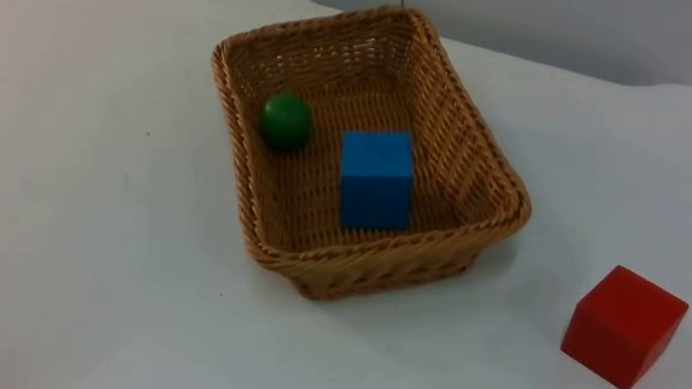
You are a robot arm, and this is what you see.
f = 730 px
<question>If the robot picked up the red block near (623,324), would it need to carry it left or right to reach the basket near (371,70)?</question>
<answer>Left.</answer>
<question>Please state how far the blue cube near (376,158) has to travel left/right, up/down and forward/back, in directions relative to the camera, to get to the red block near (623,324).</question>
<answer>Right: 0.140m, then down: 0.116m, then back: 0.078m.</answer>
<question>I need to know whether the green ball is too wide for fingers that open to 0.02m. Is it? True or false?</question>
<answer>True.</answer>
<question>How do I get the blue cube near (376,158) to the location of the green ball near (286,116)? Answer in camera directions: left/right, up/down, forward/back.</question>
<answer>Left: 0.066m, then up: 0.046m, then forward: 0.064m.</answer>
